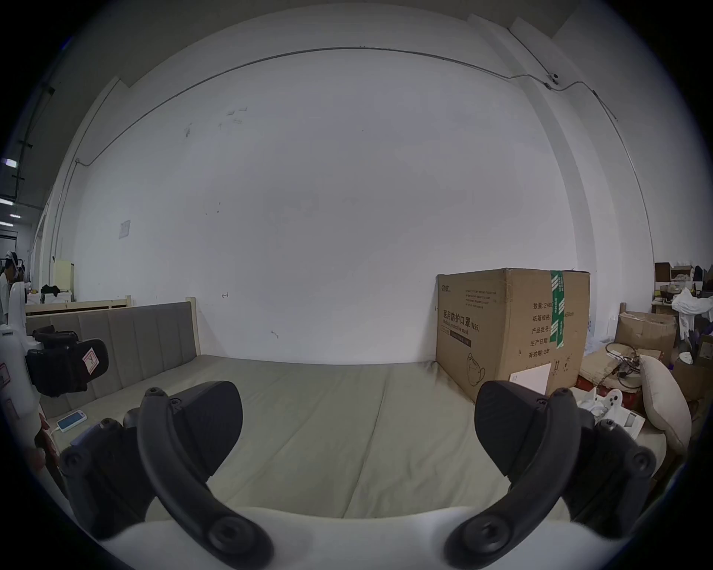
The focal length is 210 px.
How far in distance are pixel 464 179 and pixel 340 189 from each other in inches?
31.54

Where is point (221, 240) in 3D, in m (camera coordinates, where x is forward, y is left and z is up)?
(1.138, 0.847, 0.281)

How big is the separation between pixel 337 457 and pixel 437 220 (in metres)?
1.21

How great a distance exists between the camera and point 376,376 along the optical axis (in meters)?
0.95

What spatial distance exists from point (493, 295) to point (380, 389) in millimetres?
582

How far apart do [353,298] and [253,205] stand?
0.84 meters

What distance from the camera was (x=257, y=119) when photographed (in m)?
1.14

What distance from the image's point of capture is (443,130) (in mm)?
1129

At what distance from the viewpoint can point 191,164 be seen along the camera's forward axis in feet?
3.72

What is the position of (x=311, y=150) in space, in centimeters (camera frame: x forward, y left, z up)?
(114.5, 28.5, 85.3)

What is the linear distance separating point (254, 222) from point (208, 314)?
2.177 feet

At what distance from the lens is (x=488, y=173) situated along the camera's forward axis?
113.2 cm

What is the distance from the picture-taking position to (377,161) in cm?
114.6

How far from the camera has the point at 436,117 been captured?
3.700ft

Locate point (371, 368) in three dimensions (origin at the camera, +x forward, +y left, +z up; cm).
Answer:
(106.5, -8.1, -44.2)

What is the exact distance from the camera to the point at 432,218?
1145 mm

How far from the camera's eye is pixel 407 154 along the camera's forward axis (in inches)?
44.99

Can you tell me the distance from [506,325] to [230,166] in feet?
5.72
